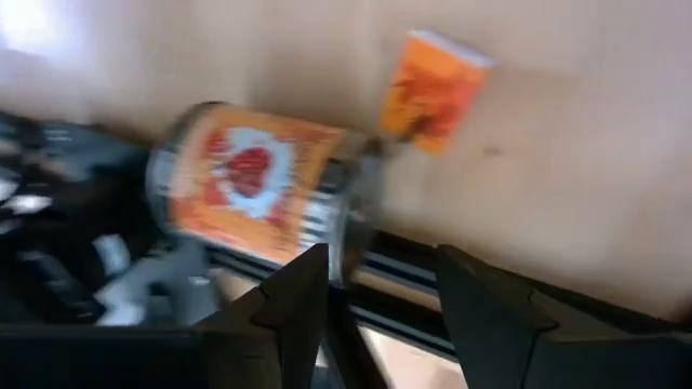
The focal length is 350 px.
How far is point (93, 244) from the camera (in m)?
0.22
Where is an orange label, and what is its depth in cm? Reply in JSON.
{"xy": [254, 185], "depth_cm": 14.5}
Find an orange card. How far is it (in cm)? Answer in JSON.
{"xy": [434, 88], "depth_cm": 16.2}
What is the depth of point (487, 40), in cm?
14.6
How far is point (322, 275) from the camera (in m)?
0.09
